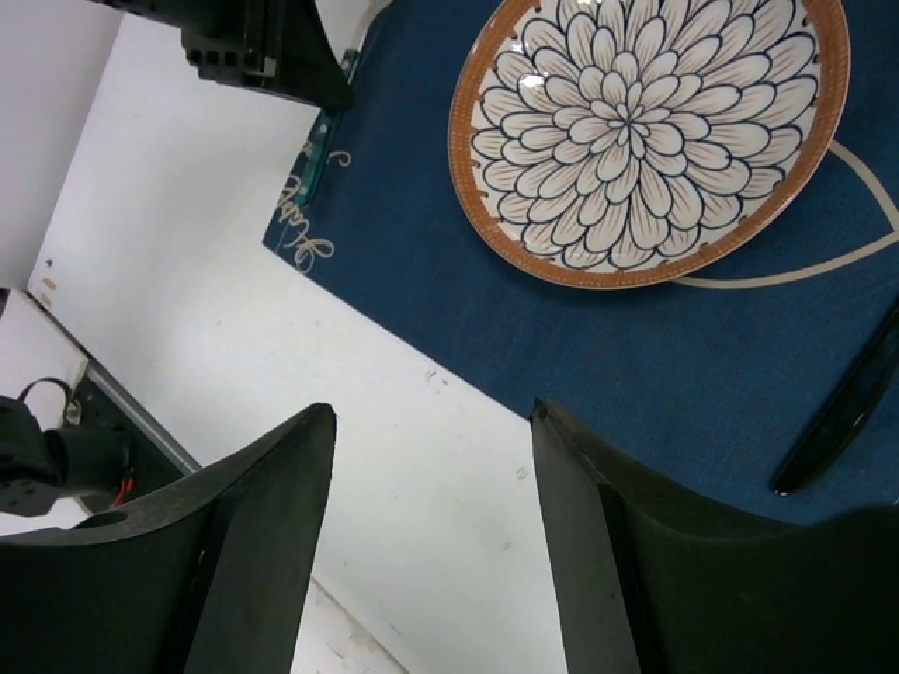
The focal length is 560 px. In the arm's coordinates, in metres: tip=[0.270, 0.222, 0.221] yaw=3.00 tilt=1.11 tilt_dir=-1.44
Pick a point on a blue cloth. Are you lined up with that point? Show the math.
Blue cloth: at (704, 382)
Going straight down, the gripper lands at: (606, 422)
Gap right in the image: about 0.053 m
Gap up in the image: about 0.020 m
Image right, in the arm's axes = (cos(yaw), sin(yaw)) = (cos(3.00), sin(3.00)) = (-0.990, 0.141)
Image up, in the arm's axes = (-sin(yaw), cos(yaw)) = (-0.141, -0.990)
Move = gap right * image right + gap up * image up = 0.053 * (-0.990, 0.141) + 0.020 * (-0.141, -0.990) = (-0.055, -0.012) m
New position = tip + move = (0.270, 0.222) + (-0.055, -0.012) = (0.215, 0.210) m
Distance to move = sqrt((-0.055)^2 + (-0.012)^2) = 0.056 m
Lined up (within 0.02 m)? 0.056 >= 0.02, so no
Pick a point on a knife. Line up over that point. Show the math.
Knife: at (847, 410)
Going straight down, the gripper lands at: (606, 422)
Gap right in the image: about 0.115 m
Gap up in the image: about 0.003 m
Image right, in the arm's axes = (cos(yaw), sin(yaw)) = (cos(3.00), sin(3.00)) = (-0.990, 0.141)
Image up, in the arm's axes = (-sin(yaw), cos(yaw)) = (-0.141, -0.990)
Move = gap right * image right + gap up * image up = 0.115 * (-0.990, 0.141) + 0.003 * (-0.141, -0.990) = (-0.114, 0.013) m
New position = tip + move = (0.270, 0.222) + (-0.114, 0.013) = (0.156, 0.235) m
Distance to move = sqrt((-0.114)^2 + 0.013^2) = 0.115 m
Already lined up (within 0.02 m)? 0.115 >= 0.02, so no
